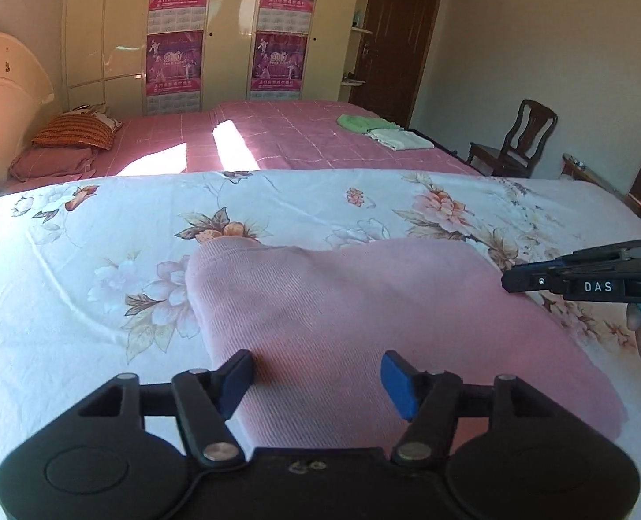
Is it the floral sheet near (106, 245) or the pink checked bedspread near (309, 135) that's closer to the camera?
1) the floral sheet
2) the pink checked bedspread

1

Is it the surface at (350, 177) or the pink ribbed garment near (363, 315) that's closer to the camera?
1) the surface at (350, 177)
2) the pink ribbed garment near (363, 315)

2

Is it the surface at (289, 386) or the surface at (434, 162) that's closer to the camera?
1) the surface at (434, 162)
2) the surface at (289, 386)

2

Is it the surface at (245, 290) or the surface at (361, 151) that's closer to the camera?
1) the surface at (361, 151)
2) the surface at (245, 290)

2

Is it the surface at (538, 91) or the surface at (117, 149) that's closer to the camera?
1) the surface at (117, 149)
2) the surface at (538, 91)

1

